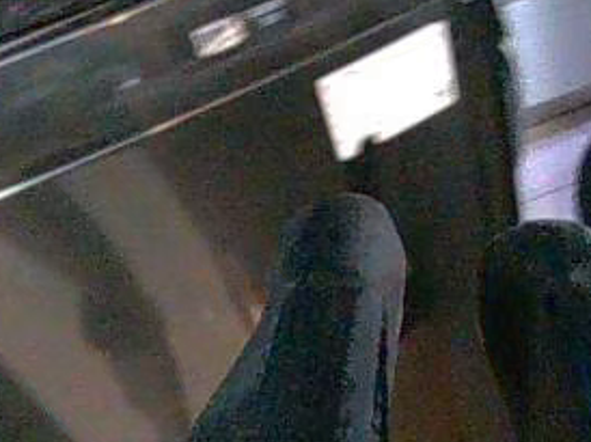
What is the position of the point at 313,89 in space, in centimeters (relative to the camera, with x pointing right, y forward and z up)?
(0.8, 38.2, 5.8)

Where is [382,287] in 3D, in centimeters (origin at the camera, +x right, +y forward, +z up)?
(0.8, 8.3, -0.6)

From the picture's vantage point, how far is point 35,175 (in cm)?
36.1

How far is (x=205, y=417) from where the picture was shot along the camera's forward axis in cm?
7.0

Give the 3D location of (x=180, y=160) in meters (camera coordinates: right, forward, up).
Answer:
(-0.049, 0.379, 0.026)

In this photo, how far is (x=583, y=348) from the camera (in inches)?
2.76

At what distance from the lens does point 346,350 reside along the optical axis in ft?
0.233

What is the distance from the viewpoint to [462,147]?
0.432 meters

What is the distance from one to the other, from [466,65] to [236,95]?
0.113 metres

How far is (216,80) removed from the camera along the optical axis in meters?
0.362

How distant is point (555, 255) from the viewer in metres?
0.083

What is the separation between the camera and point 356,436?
0.210 ft

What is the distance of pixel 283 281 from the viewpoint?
0.276 feet
